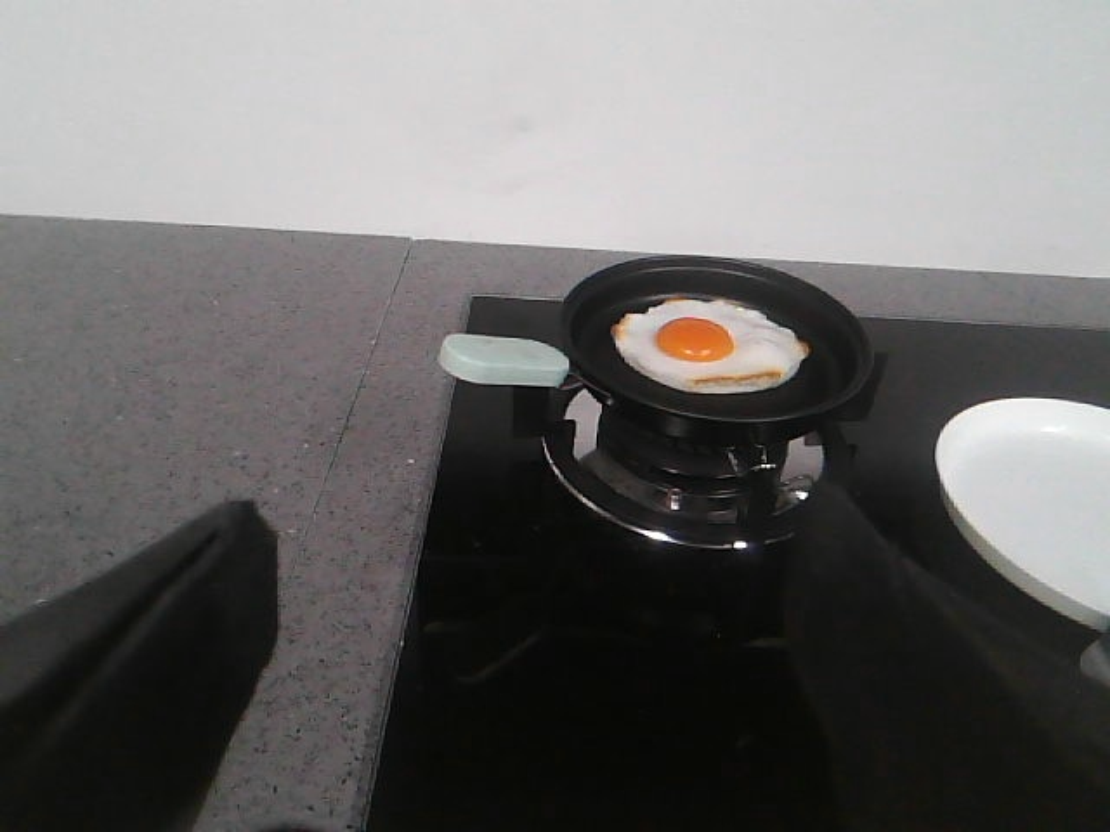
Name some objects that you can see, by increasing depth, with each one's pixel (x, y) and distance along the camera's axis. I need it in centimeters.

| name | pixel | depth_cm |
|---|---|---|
| black gas stove | [562, 664] | 37.7 |
| black frying pan | [838, 368] | 44.3 |
| fried egg | [696, 345] | 45.8 |
| white plate | [1025, 482] | 48.6 |

